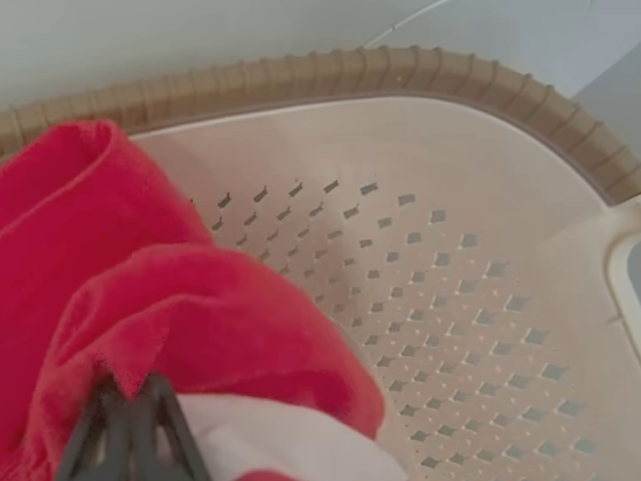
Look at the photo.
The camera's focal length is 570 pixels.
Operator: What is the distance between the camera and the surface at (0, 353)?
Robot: 119 millimeters.
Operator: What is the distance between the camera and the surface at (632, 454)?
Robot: 169 millimeters.
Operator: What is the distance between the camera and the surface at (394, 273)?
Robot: 201 millimeters.
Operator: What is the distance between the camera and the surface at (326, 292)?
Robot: 216 millimeters.
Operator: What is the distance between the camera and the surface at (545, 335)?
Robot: 180 millimeters.
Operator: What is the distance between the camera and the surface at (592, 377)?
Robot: 174 millimeters.
